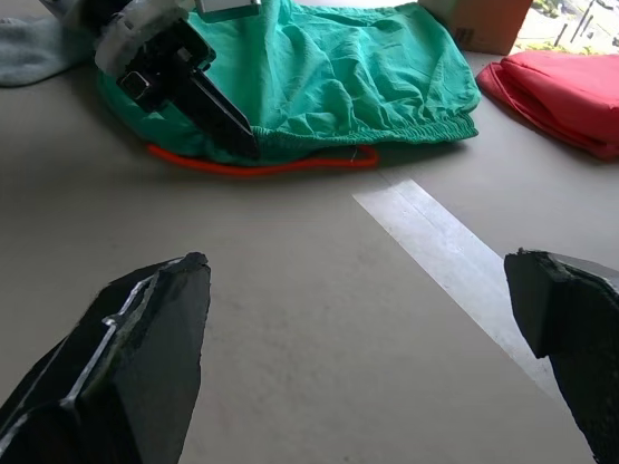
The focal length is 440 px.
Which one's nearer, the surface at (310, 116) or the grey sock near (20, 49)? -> It looks like the surface at (310, 116) is nearer.
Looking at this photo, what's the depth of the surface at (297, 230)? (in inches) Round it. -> Roughly 11 in from the viewpoint.
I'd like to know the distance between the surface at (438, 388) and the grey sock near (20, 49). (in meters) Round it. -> I'd say 0.44 m.
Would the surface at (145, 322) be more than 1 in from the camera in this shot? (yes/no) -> Yes.
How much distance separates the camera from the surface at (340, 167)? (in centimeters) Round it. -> Somewhere near 33 cm.
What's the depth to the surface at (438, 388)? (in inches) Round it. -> 8 in or so.
